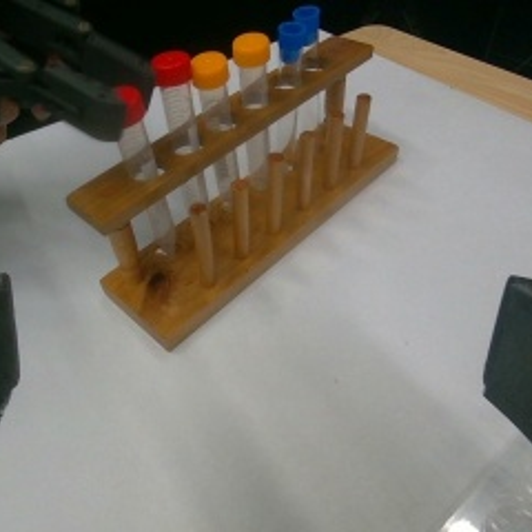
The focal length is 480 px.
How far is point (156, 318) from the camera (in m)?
0.283
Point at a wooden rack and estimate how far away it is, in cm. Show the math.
Pixel: (171, 289)
Edges: (102, 282), (366, 123)
Size in the image = √((366 - 102)² + (282 - 123)²) = 308 px
Physical size ≈ 20.7 cm
Distance = focal length × physical size / size in the image = 480 × 20.7 / 308 = 32.3 cm
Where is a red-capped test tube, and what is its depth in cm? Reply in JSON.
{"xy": [134, 145], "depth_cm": 24.5}
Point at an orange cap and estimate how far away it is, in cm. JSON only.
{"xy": [209, 63], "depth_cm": 25.6}
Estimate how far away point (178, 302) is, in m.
0.290
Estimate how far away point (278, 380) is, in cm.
26.2
